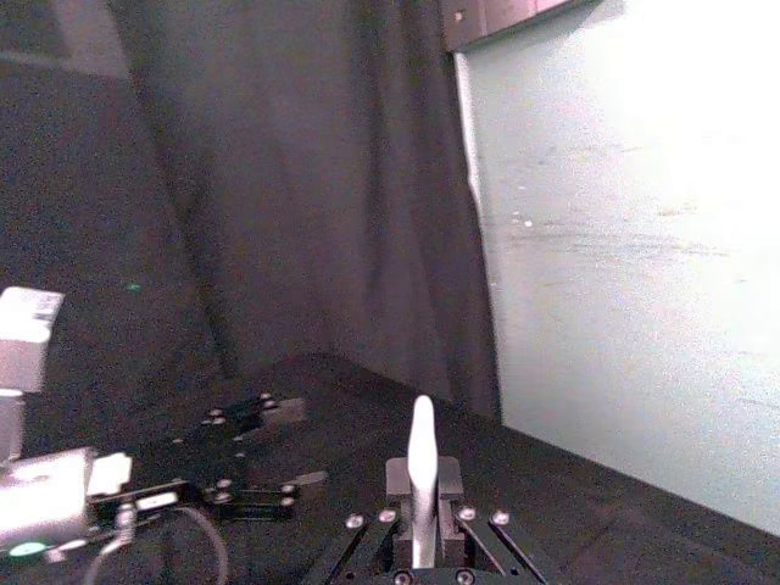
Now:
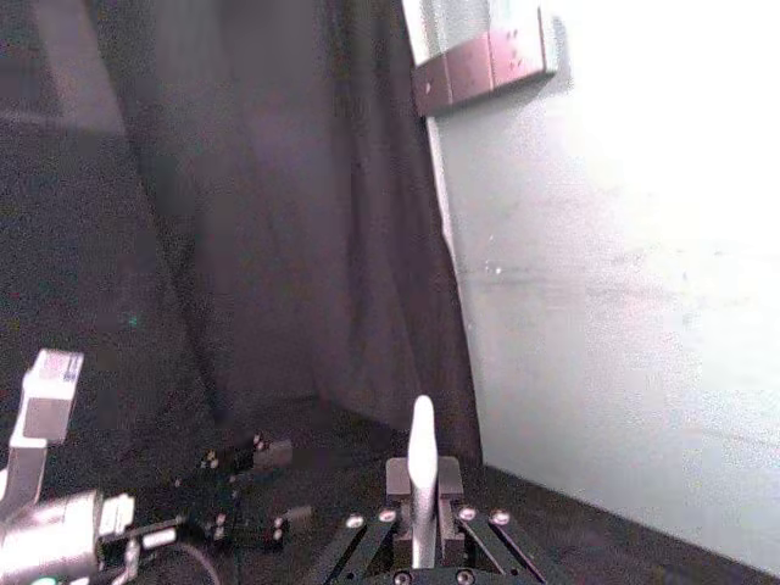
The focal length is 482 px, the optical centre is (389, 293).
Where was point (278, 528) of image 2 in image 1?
[287, 494]
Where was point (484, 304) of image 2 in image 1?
[510, 259]
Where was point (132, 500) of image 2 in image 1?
[129, 458]
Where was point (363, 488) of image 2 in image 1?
[380, 449]
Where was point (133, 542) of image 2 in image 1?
[127, 506]
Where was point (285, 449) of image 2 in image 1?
[296, 407]
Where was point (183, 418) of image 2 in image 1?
[192, 371]
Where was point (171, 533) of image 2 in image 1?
[169, 496]
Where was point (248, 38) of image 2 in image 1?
out of view
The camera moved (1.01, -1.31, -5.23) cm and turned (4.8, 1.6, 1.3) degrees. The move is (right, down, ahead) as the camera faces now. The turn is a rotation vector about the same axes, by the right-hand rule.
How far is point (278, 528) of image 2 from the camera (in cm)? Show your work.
Same point in image 1: (287, 494)
Lens distortion: small
Corrected for the turn = (287, 494) rotated by (-4.8, -1.6, -1.3) degrees = (274, 547)
Disparity in y = 547 - 528 = 19 px
Pixels from centre = 547 - 293 = 254 px
Depth = (focal length * move down - pixels from centre * move ahead) / disparity = (482 * (-1.31) - 254 * (-5.23)) / 19 = (-631.42 - (-1328.42)) / 19 = 697 / 19 = 36.7 cm
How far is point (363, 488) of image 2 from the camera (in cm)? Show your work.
Same point in image 1: (380, 449)
Lens distortion: small
Corrected for the turn = (380, 449) rotated by (-4.8, -1.6, -1.3) degrees = (370, 495)
Disparity in x = 370 - 363 = 7 px, too small to triangulate
Depth: about 56.8 cm
